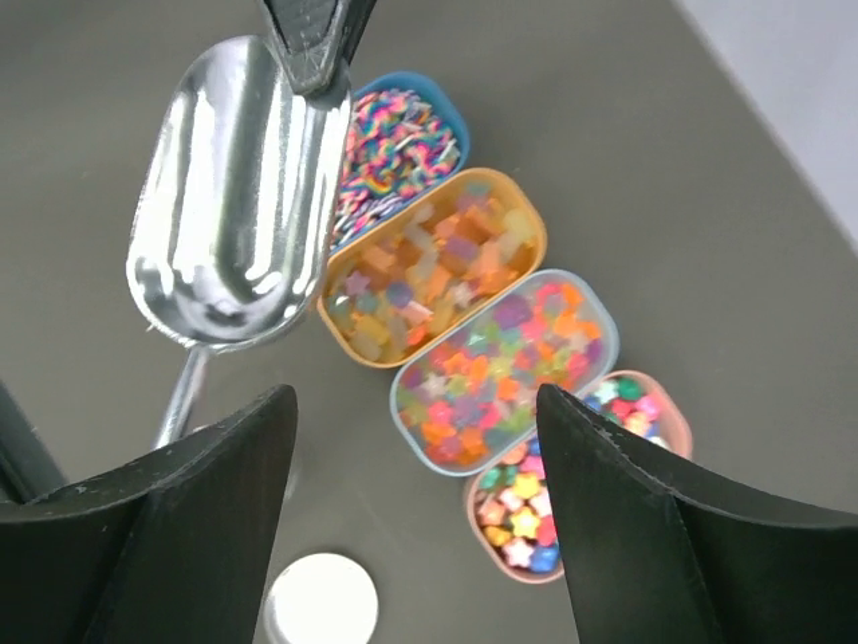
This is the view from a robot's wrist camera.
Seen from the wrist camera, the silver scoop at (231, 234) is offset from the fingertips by 5.9 centimetres left.
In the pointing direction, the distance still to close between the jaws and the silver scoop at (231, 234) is 4.9 centimetres.
